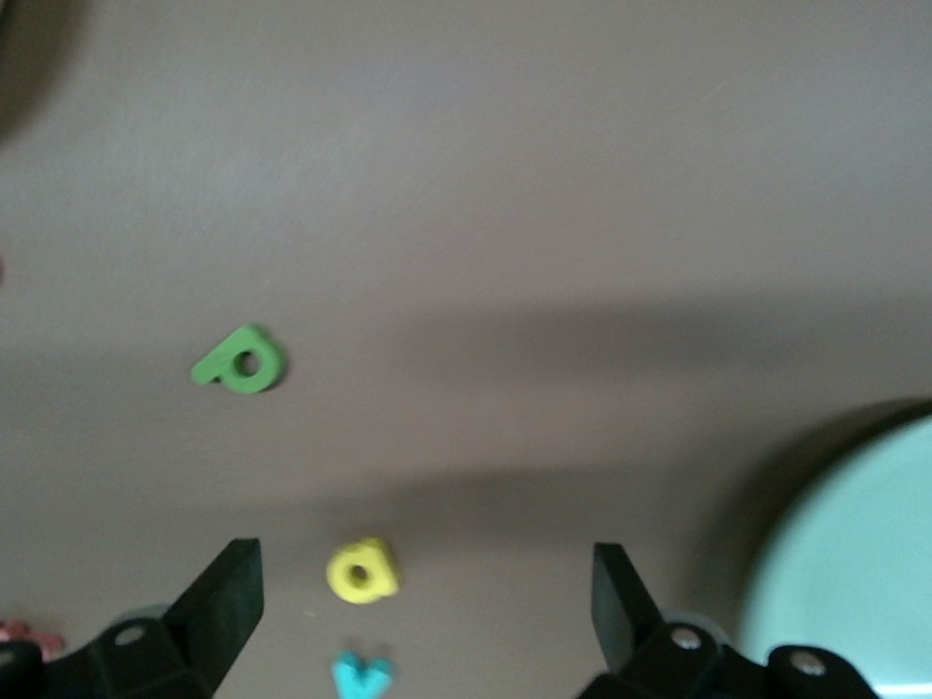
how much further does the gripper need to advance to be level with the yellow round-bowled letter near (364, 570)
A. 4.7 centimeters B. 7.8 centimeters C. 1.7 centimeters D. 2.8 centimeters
B
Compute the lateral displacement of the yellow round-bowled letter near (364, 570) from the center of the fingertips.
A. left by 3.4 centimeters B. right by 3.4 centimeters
A
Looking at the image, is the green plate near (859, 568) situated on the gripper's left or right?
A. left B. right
B
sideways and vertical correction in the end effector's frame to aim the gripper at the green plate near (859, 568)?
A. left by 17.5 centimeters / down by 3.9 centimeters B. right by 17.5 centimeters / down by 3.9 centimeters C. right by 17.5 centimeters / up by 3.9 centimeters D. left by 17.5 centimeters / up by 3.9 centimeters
B
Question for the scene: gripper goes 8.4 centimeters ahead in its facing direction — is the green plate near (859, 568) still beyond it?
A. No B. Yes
A
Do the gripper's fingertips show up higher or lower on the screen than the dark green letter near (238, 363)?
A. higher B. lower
B
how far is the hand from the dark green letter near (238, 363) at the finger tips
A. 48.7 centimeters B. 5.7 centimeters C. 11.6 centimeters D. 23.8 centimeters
C
